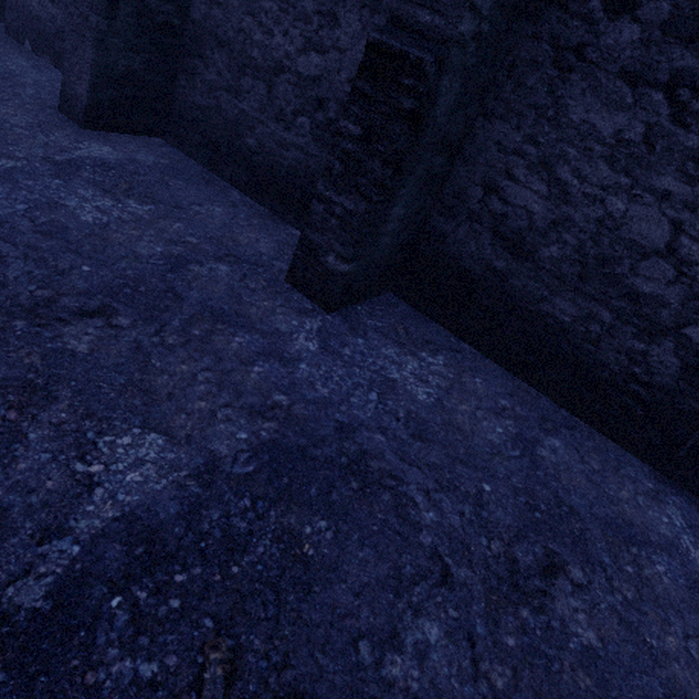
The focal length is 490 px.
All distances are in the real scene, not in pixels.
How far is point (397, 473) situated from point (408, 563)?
1.99 feet

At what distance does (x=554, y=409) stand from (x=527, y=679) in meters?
2.70

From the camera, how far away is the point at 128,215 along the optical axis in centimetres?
464

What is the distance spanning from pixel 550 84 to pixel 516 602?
398 cm

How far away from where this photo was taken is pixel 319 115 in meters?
5.37

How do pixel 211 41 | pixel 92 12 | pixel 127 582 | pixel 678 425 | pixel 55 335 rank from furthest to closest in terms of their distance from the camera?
pixel 211 41 > pixel 92 12 > pixel 678 425 > pixel 55 335 > pixel 127 582

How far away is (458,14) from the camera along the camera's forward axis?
330 centimetres

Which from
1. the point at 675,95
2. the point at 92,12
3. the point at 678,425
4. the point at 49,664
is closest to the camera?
the point at 49,664

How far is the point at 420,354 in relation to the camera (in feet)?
15.1

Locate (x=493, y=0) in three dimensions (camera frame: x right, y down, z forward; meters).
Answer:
(1.11, -2.70, 3.46)

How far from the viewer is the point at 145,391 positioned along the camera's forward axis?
117 inches

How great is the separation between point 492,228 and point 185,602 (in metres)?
3.95

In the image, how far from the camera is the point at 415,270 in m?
5.24

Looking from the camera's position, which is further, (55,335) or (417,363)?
(417,363)

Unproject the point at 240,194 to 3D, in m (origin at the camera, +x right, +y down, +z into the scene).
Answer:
(-1.43, -2.05, 6.26)

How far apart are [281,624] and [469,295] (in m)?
3.60

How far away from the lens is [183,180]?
19.4ft

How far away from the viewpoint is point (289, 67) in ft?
17.8

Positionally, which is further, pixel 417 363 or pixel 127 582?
pixel 417 363

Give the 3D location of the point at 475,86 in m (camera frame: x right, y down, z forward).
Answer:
(1.13, -2.36, 4.10)

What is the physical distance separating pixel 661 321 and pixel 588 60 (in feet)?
7.55

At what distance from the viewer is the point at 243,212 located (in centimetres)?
579

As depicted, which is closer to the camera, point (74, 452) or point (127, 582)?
point (127, 582)
